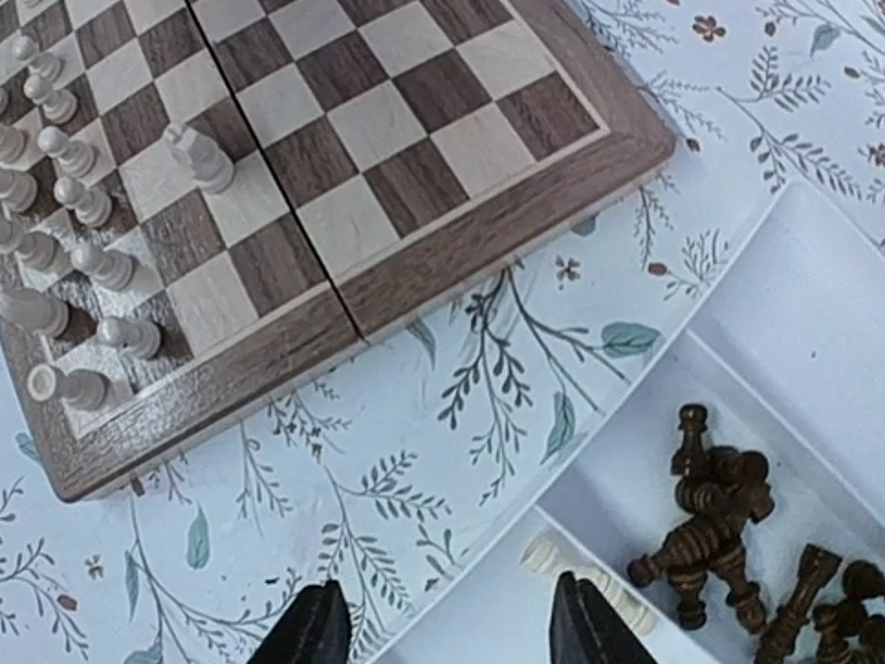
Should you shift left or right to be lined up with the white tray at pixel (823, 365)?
right
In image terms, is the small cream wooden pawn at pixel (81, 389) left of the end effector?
yes
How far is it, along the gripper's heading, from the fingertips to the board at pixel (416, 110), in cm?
18 centimetres in the pointing direction.
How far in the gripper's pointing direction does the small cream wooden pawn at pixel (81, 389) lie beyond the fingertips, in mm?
Still 109 millimetres.
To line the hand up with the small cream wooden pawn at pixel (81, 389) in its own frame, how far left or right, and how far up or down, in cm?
Move the gripper 13 centimetres left and 3 centimetres down.
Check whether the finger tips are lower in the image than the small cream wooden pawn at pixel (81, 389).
Yes.
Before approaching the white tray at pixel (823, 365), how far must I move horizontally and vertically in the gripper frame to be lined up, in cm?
The in-plane displacement from the gripper axis to the white tray at pixel (823, 365) amounts to 16 centimetres right and 4 centimetres down.
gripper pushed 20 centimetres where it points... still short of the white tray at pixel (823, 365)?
no
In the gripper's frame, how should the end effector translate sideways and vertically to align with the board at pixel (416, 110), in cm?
The alignment correction needed for the board at pixel (416, 110) in the end effector's frame is 1 centimetre left and 5 centimetres up.
